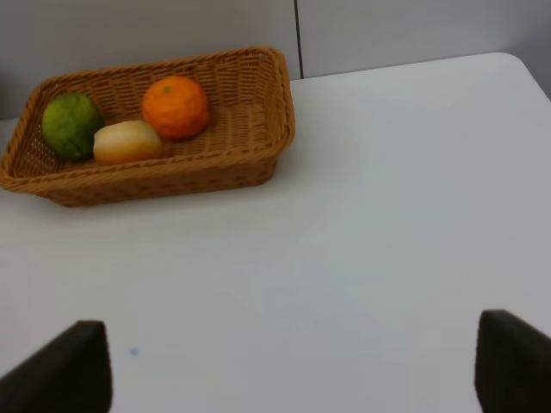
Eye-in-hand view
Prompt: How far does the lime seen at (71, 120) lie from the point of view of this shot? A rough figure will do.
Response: Roughly 55 cm

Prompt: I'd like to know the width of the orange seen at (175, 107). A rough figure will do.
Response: Roughly 7 cm

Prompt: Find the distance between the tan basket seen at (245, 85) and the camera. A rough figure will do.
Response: Roughly 63 cm

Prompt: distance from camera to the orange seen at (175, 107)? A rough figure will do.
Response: Roughly 56 cm

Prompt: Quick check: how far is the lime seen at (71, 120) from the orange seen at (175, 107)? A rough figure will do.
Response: Roughly 11 cm

